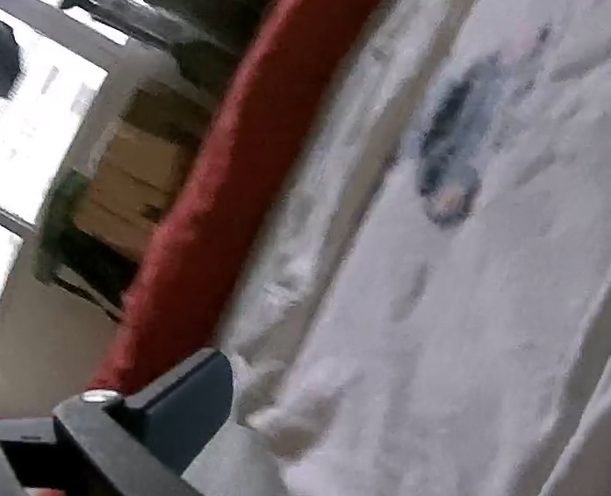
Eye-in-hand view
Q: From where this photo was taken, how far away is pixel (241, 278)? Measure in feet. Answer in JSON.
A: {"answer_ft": 2.6}
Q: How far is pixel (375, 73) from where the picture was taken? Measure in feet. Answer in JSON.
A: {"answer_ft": 1.8}
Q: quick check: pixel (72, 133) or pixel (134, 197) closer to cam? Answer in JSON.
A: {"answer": "pixel (134, 197)"}
